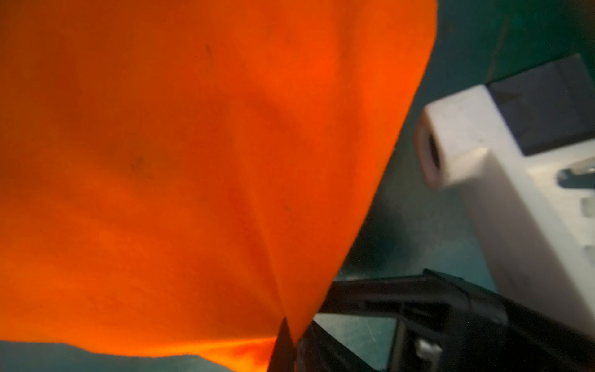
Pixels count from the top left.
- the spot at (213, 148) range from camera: 0.105 meters
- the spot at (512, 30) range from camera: 0.128 meters
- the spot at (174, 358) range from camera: 0.145 meters
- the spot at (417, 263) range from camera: 0.155 meters
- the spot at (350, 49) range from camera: 0.095 meters
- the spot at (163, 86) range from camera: 0.100 meters
